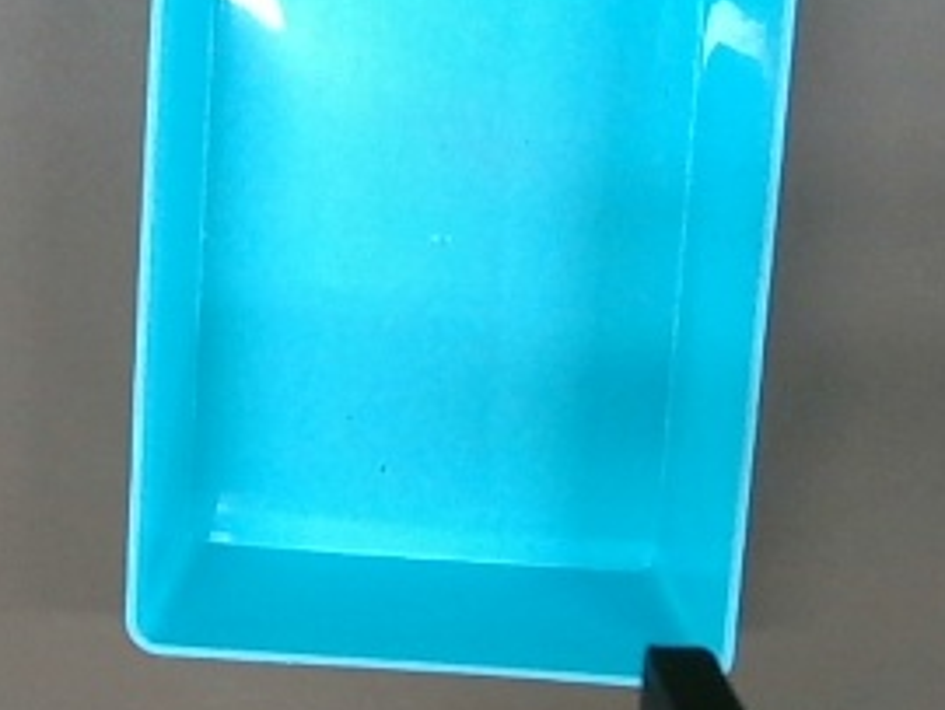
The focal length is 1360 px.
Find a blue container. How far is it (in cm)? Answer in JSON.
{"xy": [467, 124], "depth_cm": 61.6}
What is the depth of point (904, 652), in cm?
63.6
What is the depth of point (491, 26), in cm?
61.1
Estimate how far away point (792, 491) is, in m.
0.630
